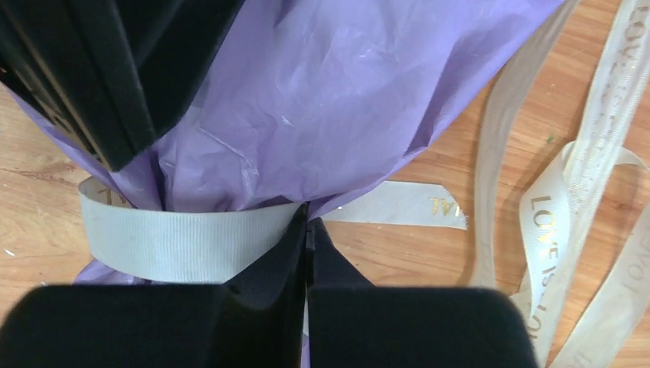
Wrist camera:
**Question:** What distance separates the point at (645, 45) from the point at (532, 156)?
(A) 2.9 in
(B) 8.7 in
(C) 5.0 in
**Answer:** A

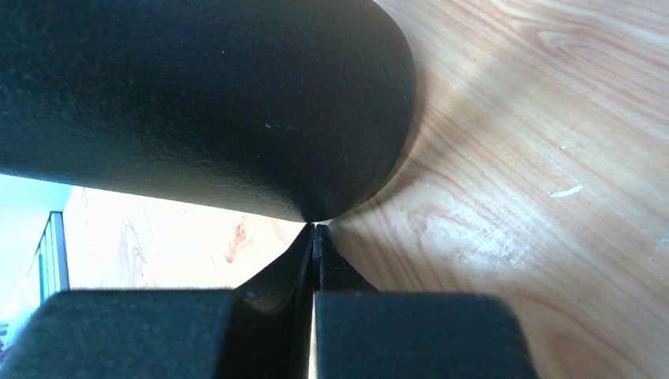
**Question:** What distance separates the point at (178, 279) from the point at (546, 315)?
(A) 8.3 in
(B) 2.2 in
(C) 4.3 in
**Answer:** A

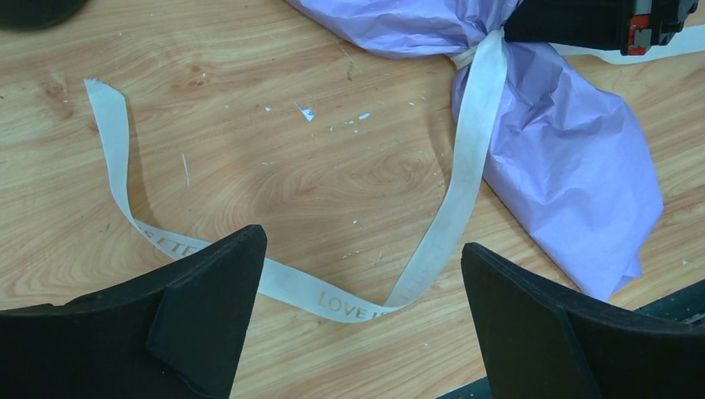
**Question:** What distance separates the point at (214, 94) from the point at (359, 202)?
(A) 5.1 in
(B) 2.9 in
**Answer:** A

